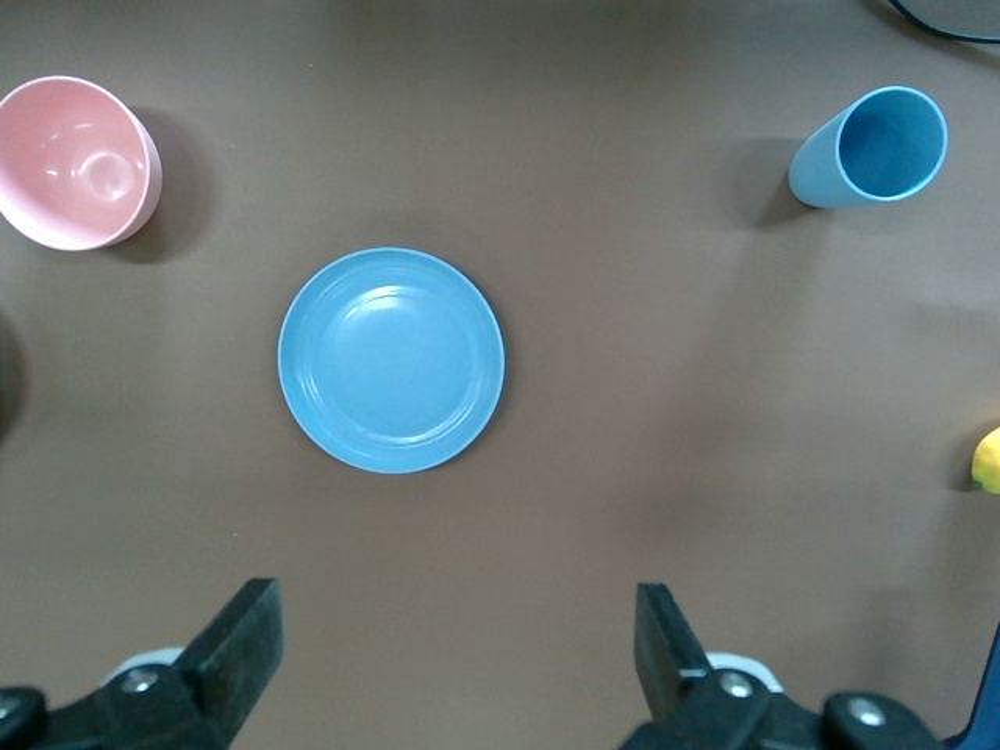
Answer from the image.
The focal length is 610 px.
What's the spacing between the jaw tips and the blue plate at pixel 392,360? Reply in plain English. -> Right now, the blue plate at pixel 392,360 is 0.403 m from the gripper tips.
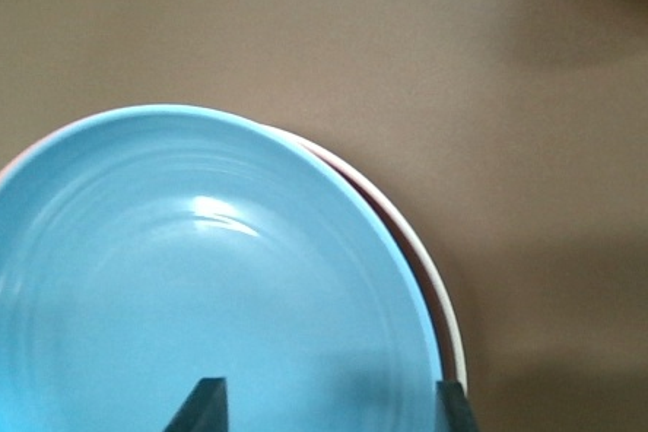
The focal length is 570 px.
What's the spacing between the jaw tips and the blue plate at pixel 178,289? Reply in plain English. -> Right now, the blue plate at pixel 178,289 is 0.096 m from the gripper tips.
